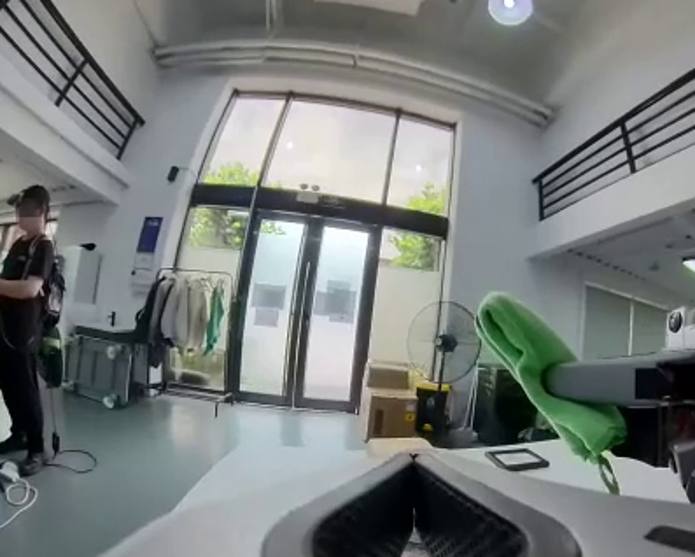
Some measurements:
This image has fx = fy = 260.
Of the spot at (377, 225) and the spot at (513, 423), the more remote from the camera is the spot at (377, 225).
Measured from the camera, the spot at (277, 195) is 360 cm away.
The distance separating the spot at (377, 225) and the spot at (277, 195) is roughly 138 cm.
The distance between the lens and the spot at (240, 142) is 385 cm.
